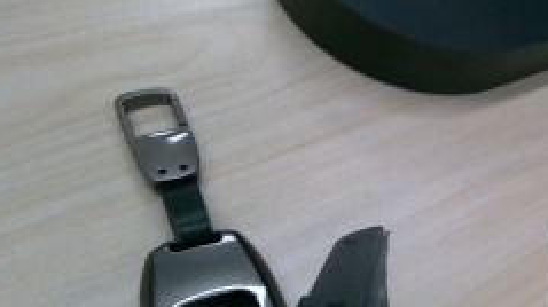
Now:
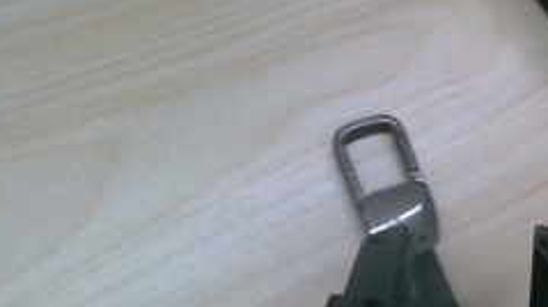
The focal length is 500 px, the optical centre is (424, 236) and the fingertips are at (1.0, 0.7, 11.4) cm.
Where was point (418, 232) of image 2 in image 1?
[180, 162]
